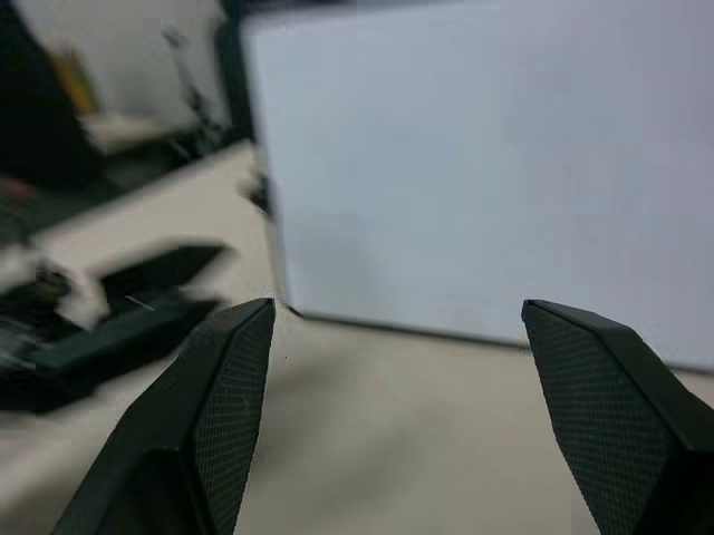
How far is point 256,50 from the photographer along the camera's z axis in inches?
10.02

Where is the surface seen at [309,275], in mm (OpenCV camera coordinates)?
(-30, 6, 314)

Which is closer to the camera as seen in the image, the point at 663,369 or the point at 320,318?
the point at 663,369

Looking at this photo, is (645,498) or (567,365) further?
(567,365)

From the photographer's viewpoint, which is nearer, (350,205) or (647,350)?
(647,350)

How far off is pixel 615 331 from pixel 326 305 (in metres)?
0.255

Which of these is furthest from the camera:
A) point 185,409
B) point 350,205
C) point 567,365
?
point 350,205

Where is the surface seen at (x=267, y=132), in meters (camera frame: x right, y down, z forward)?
(-0.052, -0.084, 0.274)

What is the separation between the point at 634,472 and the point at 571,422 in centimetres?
1.7

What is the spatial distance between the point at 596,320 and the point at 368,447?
17.9 cm

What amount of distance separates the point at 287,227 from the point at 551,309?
0.751 ft

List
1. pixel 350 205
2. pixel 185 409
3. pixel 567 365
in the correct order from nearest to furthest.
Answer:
pixel 185 409
pixel 567 365
pixel 350 205

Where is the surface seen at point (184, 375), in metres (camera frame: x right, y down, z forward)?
(-0.025, 0.017, 0.067)

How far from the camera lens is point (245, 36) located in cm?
25.1

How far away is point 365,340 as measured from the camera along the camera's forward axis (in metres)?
0.301

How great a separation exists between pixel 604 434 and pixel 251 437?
0.061 m

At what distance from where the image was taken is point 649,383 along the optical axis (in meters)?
0.065

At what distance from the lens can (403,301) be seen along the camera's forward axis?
30.0 cm

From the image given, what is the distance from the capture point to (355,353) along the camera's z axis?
29.1 centimetres

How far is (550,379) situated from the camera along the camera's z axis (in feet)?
0.295

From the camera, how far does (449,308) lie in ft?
0.952

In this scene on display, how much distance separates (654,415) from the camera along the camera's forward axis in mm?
60
